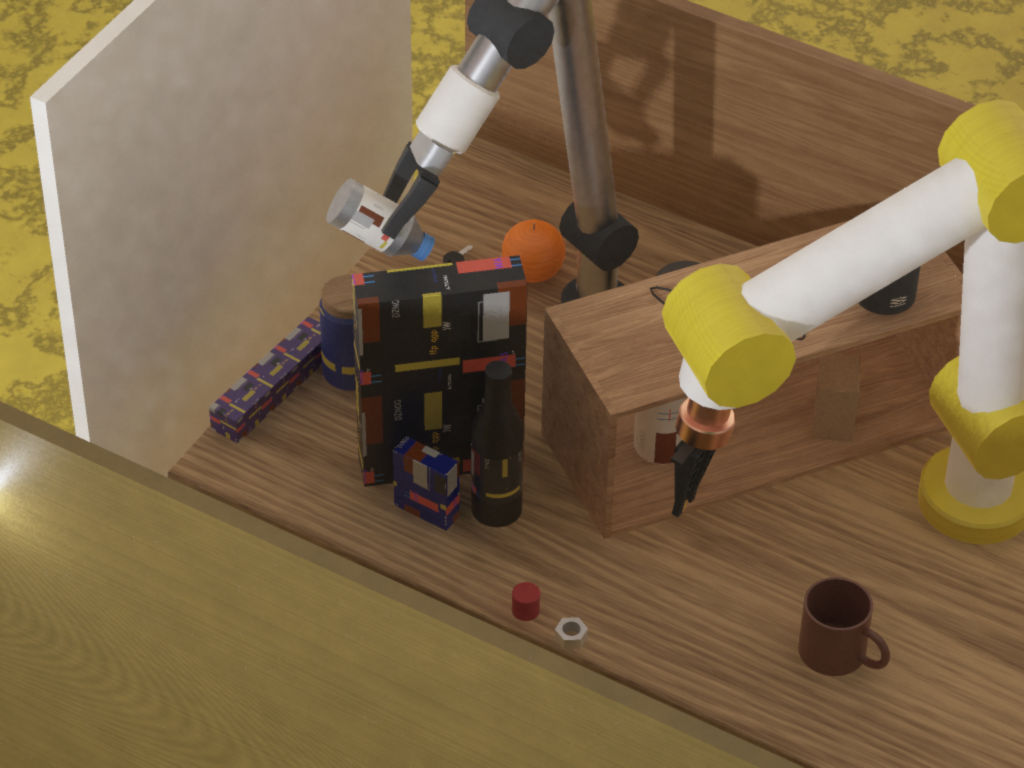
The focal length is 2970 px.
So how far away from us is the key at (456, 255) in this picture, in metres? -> Somewhere near 3.77 m.
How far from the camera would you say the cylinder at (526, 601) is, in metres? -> Looks like 3.34 m.
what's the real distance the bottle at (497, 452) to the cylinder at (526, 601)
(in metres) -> It comes to 0.17 m.
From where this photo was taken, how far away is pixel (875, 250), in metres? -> It's about 3.07 m away.
